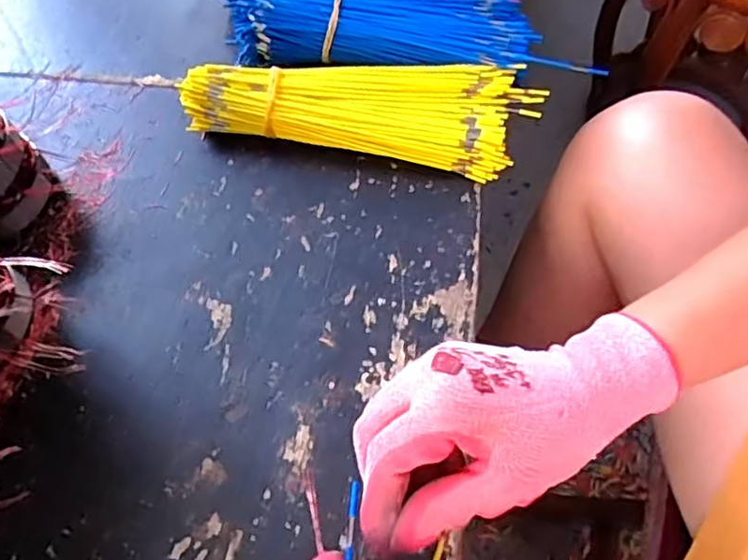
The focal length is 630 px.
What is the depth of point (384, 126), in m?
0.464
